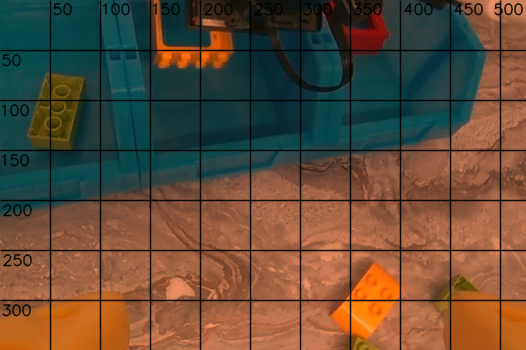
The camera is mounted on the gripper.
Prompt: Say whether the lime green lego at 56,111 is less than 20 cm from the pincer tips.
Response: no

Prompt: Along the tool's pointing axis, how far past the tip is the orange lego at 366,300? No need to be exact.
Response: 21 cm

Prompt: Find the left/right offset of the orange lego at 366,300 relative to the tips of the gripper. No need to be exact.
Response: 7 cm to the right

